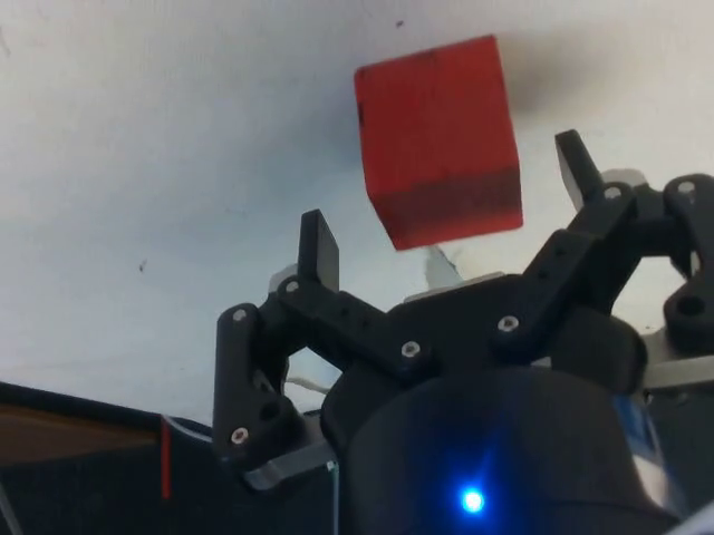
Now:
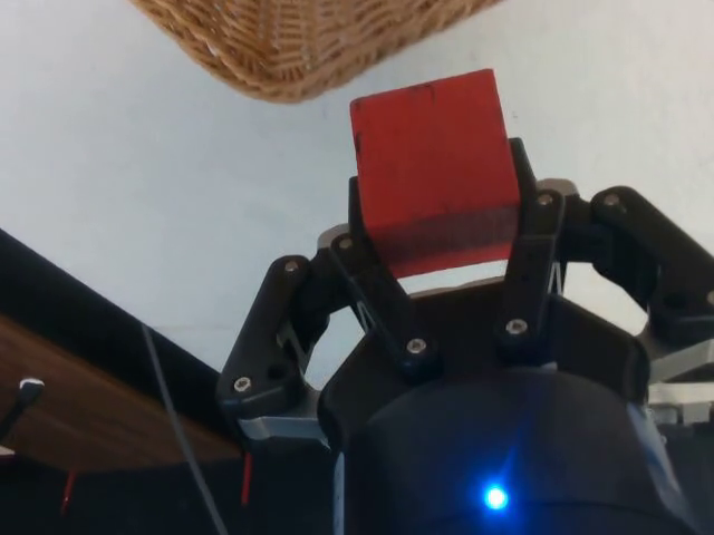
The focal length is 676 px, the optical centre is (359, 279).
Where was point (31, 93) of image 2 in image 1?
out of view
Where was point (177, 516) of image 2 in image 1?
[93, 517]
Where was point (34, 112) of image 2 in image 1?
out of view
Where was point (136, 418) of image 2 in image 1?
[9, 428]
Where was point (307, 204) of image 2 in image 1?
[74, 205]
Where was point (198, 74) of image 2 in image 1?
out of view
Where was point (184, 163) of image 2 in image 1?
out of view
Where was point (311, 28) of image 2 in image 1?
out of view
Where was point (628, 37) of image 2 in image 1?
out of view
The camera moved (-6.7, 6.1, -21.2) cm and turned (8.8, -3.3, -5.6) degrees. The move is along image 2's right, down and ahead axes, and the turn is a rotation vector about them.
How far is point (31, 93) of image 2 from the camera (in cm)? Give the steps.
Match in image 1: out of view, so can't triangulate
Depth by eye ~ 43.6 cm
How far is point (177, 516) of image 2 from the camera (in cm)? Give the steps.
Match in image 1: (93, 517)
Lens distortion: small
With the camera's turn undone = (93, 517) rotated by (-8.8, 3.3, 5.6) degrees = (93, 607)
Parallax in y = 607 - 516 = 91 px
Pixels from centre = 607 - 279 = 328 px
Depth = (focal length * move down - pixels from centre * move ahead) / parallax = (676 * 6.1 - 328 * (-21.2)) / 91 = (4123.6 - (-6953.6)) / 91 = 11077.2 / 91 = 121.7 cm
